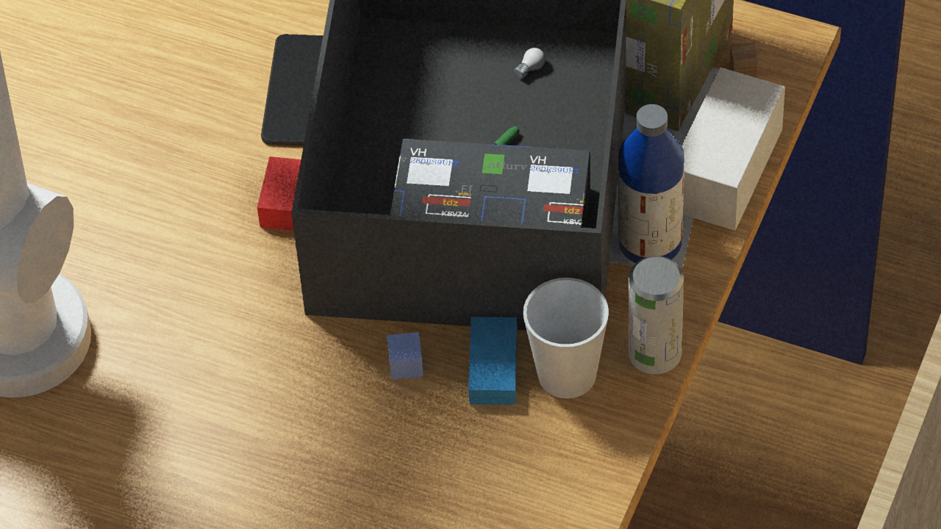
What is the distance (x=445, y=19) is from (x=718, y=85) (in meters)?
0.331

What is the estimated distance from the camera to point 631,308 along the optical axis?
3100 mm

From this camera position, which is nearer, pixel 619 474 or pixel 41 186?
pixel 619 474

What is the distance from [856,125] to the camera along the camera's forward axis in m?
3.921

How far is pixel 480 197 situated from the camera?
10.584 feet

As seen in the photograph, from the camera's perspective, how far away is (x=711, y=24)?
3331 millimetres

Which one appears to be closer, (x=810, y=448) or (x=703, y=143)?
(x=703, y=143)

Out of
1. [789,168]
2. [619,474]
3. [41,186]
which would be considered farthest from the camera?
[789,168]

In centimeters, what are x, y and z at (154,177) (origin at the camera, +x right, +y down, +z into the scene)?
(-33.0, -9.1, 334.0)

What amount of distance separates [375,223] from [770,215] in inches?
45.10

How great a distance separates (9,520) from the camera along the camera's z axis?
309.5 centimetres

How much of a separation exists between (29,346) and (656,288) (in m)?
0.625

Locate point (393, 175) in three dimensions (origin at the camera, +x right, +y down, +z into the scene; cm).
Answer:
(-8.0, -9.3, 332.6)

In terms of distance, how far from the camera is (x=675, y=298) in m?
3.073

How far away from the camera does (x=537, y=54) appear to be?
11.113ft

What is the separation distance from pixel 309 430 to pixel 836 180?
1106 millimetres

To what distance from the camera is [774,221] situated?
413.7 cm
